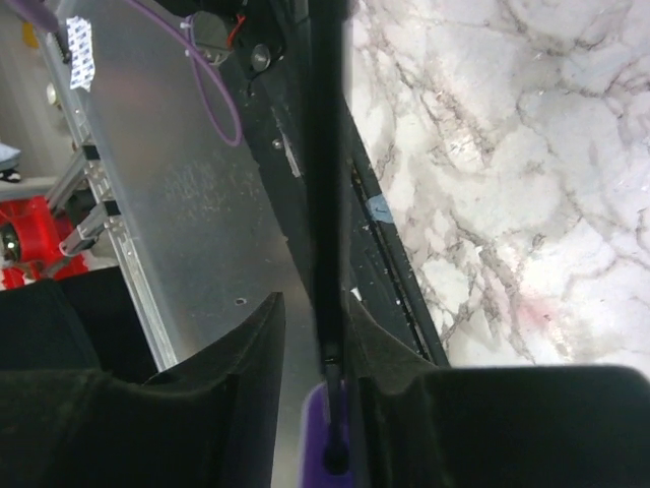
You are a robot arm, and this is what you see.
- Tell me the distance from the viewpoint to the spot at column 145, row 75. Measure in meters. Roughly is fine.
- That's 0.62 m.
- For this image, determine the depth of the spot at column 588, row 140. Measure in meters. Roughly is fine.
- Roughly 0.30 m.
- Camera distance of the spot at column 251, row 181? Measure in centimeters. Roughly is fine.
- The spot at column 251, row 181 sits about 53 cm away.
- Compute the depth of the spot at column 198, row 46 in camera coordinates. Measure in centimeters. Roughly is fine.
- 54 cm from the camera.
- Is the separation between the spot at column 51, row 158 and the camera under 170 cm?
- Nope
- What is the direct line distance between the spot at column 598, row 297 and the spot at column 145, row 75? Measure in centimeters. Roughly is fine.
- Best guess: 67 cm.
